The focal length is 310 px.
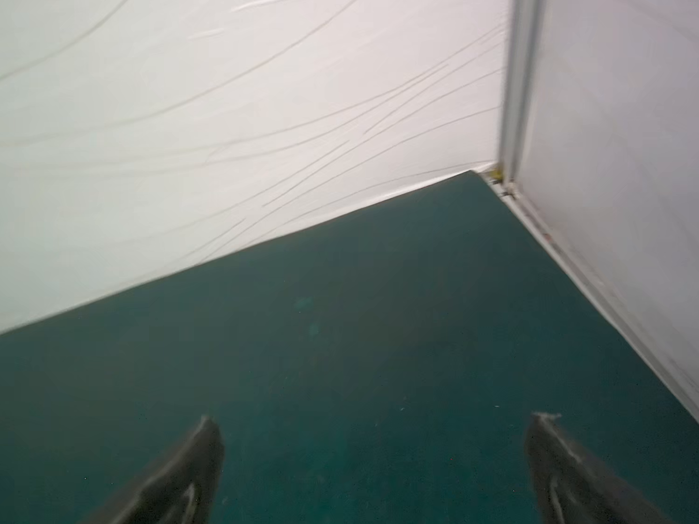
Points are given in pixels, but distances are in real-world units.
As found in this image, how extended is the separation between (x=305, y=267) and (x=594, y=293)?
360mm

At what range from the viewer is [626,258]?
0.293 meters

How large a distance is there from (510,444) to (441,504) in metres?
0.079

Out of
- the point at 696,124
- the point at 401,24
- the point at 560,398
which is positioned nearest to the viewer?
the point at 696,124

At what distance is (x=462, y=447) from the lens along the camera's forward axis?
0.928ft

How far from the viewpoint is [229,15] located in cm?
32.6

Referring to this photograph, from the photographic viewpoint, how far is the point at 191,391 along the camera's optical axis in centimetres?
36.9

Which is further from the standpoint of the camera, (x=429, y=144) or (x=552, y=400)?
(x=429, y=144)

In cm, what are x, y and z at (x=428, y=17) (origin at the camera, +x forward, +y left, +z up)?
(36.1, -9.3, 26.5)

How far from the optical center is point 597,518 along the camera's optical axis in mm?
66

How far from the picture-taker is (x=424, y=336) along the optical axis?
0.358 metres

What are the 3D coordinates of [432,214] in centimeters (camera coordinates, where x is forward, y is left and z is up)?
(48.7, -13.2, 6.9)

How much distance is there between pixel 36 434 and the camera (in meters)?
0.370

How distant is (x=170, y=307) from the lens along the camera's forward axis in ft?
1.520

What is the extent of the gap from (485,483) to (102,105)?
527 millimetres

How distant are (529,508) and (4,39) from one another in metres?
0.611

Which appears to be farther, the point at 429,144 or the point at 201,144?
the point at 429,144

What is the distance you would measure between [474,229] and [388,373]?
0.239m

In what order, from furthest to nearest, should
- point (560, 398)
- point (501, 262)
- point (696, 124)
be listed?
1. point (501, 262)
2. point (560, 398)
3. point (696, 124)

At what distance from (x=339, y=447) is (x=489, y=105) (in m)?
0.444

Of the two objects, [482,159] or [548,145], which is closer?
[548,145]

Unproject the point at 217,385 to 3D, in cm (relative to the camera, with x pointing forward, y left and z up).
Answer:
(36.7, 15.0, -13.3)

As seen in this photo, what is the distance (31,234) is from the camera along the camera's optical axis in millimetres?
449
